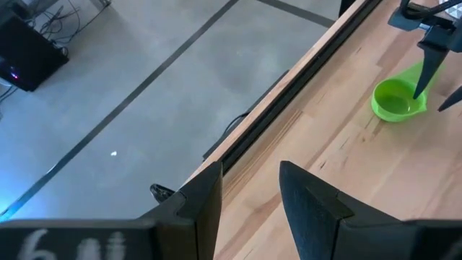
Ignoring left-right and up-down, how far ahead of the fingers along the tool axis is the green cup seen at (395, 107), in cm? approx. 25.6 cm
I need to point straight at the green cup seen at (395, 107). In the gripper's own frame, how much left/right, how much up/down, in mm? 242 mm to the right, 31 mm down
